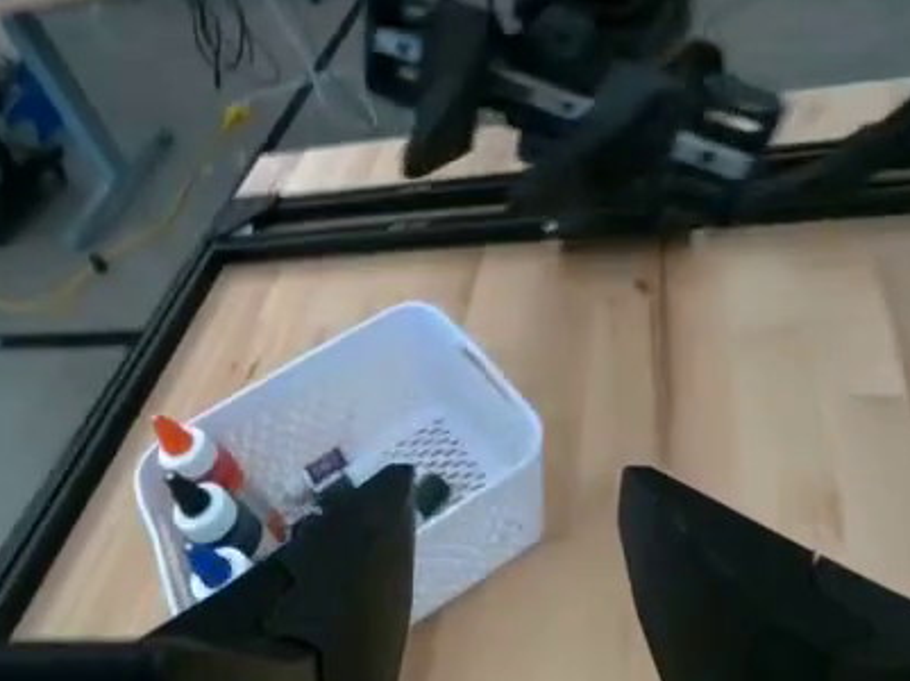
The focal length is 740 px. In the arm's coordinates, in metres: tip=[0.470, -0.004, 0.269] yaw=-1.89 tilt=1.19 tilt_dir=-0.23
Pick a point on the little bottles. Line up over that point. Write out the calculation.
Little bottles: at (196, 514)
Going straight down, the gripper lands: below the picture
Offset right in the picture ≈ -0.172 m
Offset up in the picture ≈ 0.143 m
Picture right, in the arm's axes = (cos(yaw), sin(yaw)) = (cos(-1.89), sin(-1.89)) = (-0.314, -0.949)
Picture up, in the arm's axes = (-sin(yaw), cos(yaw)) = (0.949, -0.314)
Move = offset right × picture right + offset up × picture up = -0.172 × (-0.314, -0.949) + 0.143 × (0.949, -0.314) = (0.190, 0.118) m
Goal = tip + move = (0.470, -0.004) + (0.190, 0.118) = (0.660, 0.114) m
Length of the move = √(0.190² + 0.118²) = 0.224 m
Lined up already (within 0.02 m)? 0.224 ≥ 0.02, so no
